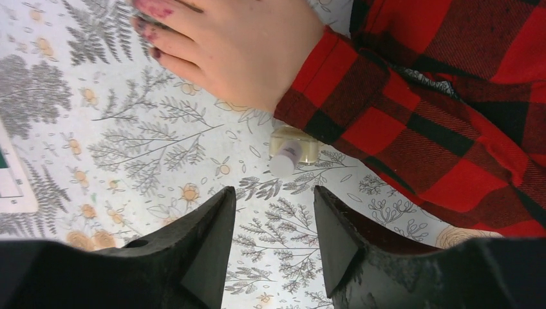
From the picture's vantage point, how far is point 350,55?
0.462 feet

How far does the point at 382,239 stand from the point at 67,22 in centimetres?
30.6

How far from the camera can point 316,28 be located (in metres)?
0.17

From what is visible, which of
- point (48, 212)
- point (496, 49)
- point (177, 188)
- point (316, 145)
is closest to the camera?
point (496, 49)

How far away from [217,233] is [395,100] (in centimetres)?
11.2

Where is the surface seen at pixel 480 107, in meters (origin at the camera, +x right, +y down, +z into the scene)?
(0.131, -0.032, 0.176)

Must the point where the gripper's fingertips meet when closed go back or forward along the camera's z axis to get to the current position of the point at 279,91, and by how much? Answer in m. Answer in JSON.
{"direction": "forward", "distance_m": 0.026}

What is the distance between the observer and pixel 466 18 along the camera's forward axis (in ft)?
0.47

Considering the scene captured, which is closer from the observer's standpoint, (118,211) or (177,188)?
(177,188)

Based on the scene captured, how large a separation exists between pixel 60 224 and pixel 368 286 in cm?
39.2

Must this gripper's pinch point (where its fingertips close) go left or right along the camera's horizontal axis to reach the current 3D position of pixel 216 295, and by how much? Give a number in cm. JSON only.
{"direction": "left", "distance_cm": 2.1}

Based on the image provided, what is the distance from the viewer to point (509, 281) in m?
0.03

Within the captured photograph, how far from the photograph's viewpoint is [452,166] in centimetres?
15.7

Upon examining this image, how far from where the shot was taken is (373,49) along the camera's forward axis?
0.549 ft

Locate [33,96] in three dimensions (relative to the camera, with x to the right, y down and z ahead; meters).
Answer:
(-0.245, -0.062, 0.279)

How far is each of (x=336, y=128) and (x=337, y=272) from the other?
91 mm

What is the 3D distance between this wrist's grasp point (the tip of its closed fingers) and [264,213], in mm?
113

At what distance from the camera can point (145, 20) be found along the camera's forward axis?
0.688 feet

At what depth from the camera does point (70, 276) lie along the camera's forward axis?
0.04 meters

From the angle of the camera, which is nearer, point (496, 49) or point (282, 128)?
point (496, 49)

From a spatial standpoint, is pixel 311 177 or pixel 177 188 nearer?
pixel 311 177

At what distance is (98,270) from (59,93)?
0.31m

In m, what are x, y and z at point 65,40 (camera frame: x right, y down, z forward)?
(-0.190, -0.106, 0.249)

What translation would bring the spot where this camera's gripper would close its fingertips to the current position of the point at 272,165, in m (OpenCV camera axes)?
(-0.001, -0.014, 0.022)

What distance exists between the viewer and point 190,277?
0.234ft

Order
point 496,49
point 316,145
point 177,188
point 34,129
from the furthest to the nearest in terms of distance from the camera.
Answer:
point 34,129
point 177,188
point 316,145
point 496,49

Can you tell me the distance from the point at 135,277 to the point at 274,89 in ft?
0.48
